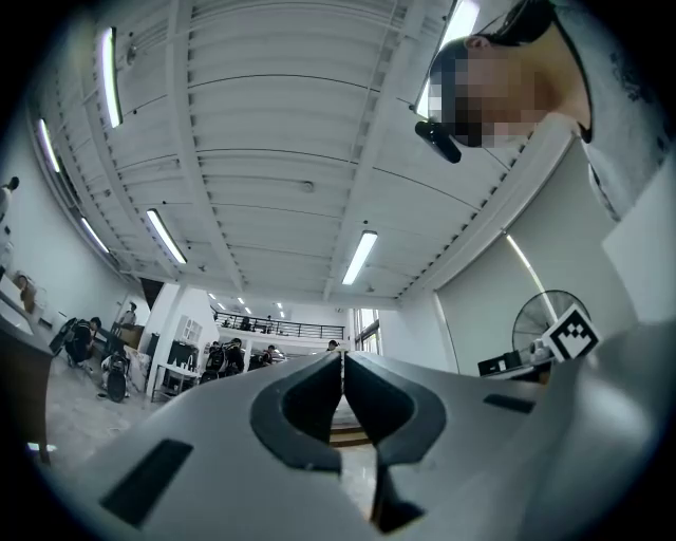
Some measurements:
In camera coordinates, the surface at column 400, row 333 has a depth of 3.72 metres.
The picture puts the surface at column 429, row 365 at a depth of 2.62 metres.
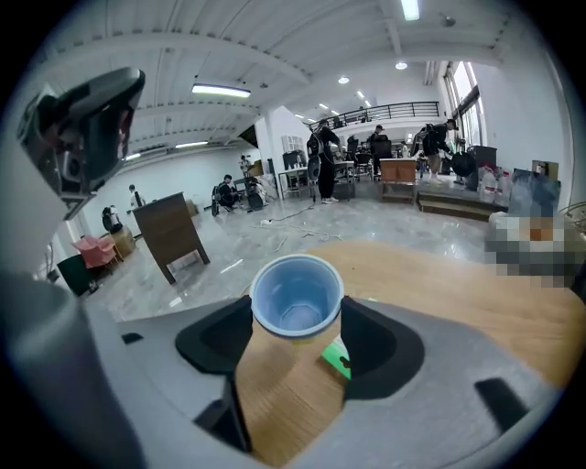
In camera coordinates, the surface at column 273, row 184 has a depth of 4.09 metres.
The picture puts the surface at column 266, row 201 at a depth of 3.90 metres.
